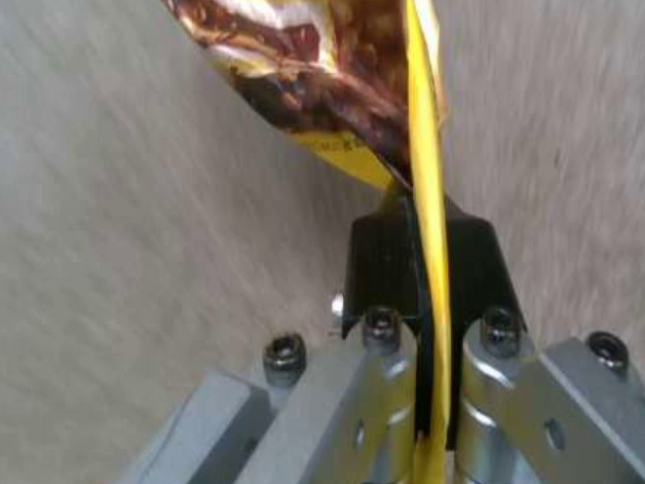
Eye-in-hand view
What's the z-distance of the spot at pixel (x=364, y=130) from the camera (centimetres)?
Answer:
13.1 cm
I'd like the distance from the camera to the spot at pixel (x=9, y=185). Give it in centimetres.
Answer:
26.2 cm
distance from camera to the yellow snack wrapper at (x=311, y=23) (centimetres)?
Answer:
12.9 cm
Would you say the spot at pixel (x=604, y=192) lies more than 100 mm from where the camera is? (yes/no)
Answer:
yes
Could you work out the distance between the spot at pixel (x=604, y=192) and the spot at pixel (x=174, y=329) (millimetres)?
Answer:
215 mm
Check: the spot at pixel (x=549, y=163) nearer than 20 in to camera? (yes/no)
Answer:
yes
